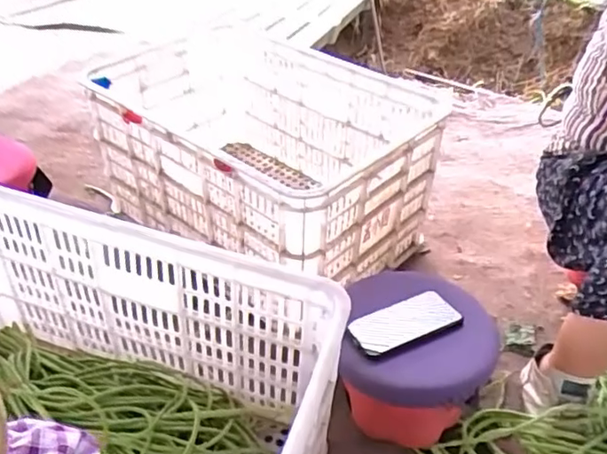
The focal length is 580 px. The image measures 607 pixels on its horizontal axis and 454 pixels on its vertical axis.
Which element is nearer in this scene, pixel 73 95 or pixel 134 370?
pixel 134 370

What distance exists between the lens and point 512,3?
7.661 ft

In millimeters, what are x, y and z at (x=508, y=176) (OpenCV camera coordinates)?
(502, -123, 1420)

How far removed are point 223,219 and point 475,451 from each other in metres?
0.526

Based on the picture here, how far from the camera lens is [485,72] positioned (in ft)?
8.656

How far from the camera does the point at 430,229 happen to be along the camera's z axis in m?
1.241

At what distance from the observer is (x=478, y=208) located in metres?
1.284

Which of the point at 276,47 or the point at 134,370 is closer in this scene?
the point at 134,370

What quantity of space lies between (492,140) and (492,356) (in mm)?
892

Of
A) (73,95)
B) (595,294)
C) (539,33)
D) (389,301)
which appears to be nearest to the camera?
(595,294)

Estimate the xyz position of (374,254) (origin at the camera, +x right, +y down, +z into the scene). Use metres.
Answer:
(0.129, 0.051, 1.055)

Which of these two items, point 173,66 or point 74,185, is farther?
point 74,185

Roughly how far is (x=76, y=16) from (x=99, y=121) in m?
1.337

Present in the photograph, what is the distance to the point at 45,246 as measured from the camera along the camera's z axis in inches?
31.85

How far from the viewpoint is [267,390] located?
84.6 cm

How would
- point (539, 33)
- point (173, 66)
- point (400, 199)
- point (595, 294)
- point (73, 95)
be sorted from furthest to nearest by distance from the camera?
point (539, 33) > point (73, 95) > point (173, 66) > point (400, 199) > point (595, 294)

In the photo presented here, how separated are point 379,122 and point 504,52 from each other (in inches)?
67.70

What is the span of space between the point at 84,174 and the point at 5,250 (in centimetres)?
50.7

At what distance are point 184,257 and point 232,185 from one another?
0.618 feet

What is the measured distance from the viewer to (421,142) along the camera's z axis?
98.3 cm

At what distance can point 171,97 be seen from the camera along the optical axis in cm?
118.1

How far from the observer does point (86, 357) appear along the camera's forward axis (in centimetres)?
91.9

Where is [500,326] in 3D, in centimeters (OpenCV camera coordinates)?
(35.3, 17.9, 103.5)
